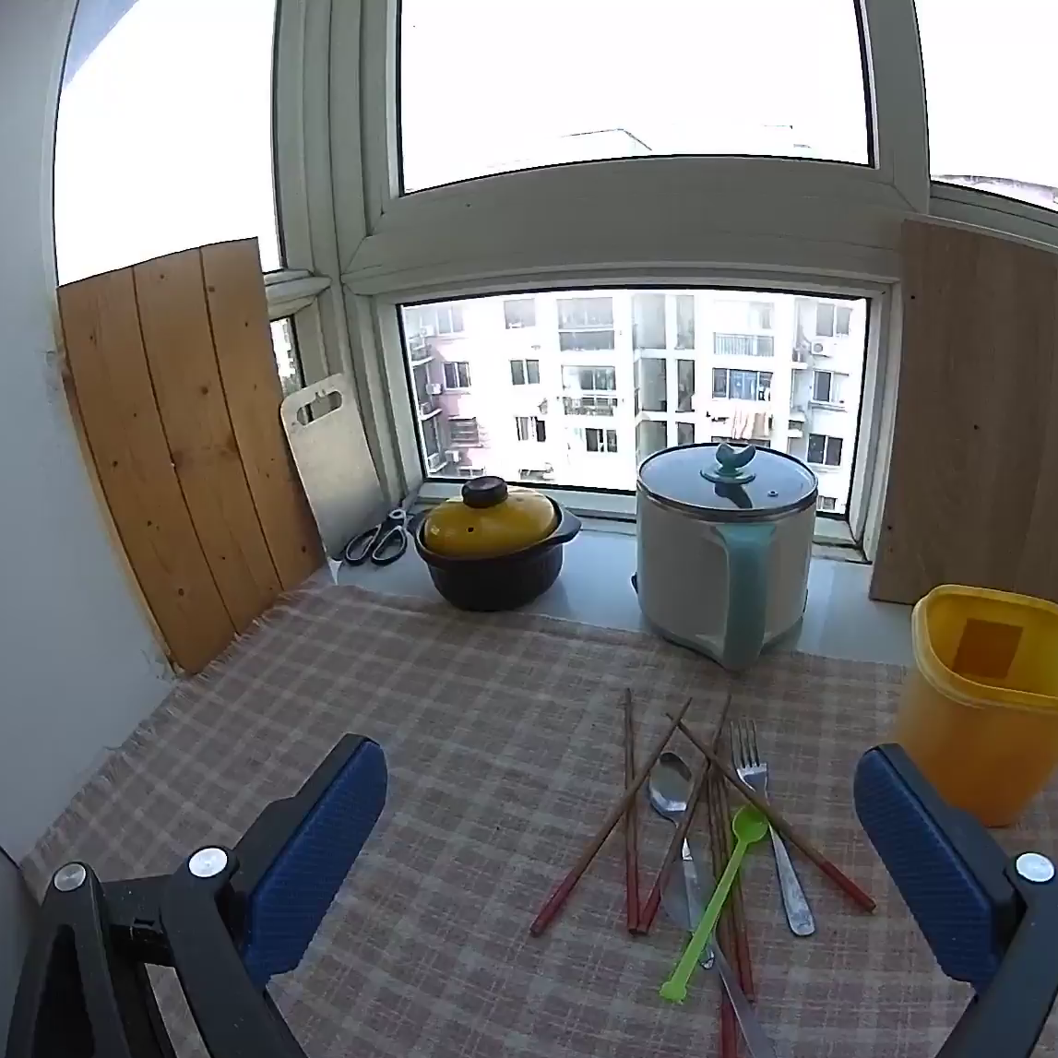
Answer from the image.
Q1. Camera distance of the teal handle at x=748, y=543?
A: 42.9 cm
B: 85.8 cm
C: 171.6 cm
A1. A

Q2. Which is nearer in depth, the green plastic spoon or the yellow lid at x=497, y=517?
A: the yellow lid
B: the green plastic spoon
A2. B

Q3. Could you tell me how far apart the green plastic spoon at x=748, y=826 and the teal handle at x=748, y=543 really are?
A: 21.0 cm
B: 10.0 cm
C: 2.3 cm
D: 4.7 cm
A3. A

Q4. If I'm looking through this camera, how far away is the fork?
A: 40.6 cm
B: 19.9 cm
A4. A

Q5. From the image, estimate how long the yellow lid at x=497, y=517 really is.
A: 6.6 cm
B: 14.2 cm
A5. B

